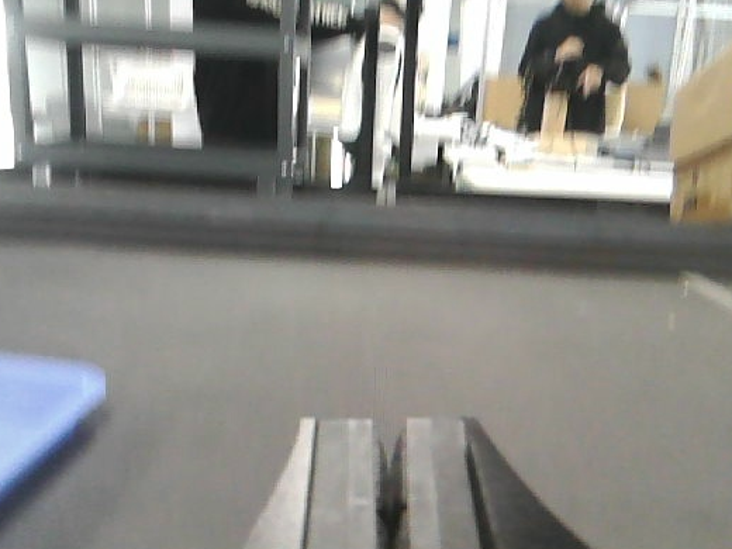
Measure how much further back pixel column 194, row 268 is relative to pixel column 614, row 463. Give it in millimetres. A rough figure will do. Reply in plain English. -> Just about 488 mm.
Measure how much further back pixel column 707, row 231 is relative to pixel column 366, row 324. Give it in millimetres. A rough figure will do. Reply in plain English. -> Just about 222 mm.
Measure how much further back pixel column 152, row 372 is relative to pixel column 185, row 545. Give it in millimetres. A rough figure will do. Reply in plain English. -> Just about 233 mm.
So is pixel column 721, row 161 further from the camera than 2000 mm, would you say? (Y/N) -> N.
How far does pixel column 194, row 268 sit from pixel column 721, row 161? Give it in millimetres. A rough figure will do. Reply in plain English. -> roughly 773 mm
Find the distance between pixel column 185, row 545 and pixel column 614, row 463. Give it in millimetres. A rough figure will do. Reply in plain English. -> roughly 283 mm
